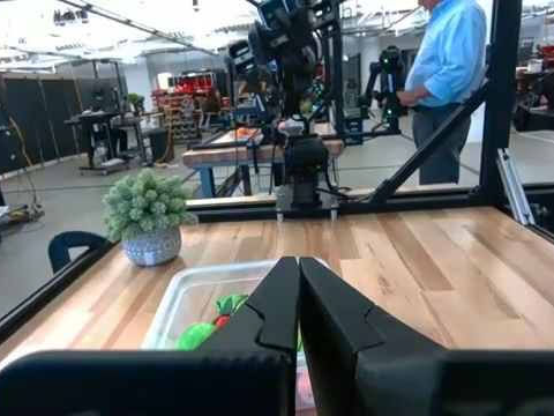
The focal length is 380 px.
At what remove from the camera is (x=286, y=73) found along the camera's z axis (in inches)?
24.58

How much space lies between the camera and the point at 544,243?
0.584m

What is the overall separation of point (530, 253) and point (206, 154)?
5.009ft

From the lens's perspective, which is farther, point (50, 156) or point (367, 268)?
point (50, 156)

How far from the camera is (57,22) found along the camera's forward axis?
15.503 feet

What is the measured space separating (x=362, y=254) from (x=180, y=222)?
295 millimetres

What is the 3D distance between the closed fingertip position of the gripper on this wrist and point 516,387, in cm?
7.4

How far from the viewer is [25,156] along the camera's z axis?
186.10 inches

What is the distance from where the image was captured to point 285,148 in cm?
71.3

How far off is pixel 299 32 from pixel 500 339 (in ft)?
1.660

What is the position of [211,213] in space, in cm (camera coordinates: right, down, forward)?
(-14.4, 1.1, 82.2)

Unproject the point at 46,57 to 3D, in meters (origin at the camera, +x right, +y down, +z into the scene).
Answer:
(-3.054, -1.997, 4.864)

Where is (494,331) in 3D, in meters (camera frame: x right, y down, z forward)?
(0.232, 0.131, 0.399)

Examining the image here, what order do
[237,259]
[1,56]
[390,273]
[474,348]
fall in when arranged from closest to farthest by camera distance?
[474,348] < [390,273] < [237,259] < [1,56]

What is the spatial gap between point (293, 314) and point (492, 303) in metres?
0.463

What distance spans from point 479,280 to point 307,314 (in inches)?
19.16

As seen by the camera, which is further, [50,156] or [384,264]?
[50,156]

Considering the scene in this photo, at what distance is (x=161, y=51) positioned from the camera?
5008 mm

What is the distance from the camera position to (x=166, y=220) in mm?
570

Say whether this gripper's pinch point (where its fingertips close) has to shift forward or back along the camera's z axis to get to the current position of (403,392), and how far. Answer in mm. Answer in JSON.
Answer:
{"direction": "back", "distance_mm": 66}

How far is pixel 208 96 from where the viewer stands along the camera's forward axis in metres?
5.089

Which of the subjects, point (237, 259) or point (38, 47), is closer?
point (237, 259)

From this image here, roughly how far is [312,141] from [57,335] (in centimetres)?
50.3

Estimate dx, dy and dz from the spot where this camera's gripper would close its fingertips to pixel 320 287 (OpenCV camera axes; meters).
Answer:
(0.002, -0.002, -0.025)

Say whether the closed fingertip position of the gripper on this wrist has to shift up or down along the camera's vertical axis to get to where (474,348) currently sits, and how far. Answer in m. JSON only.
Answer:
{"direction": "down", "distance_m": 0.119}

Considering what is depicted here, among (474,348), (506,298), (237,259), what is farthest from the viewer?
(237,259)

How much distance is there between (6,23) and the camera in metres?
4.528
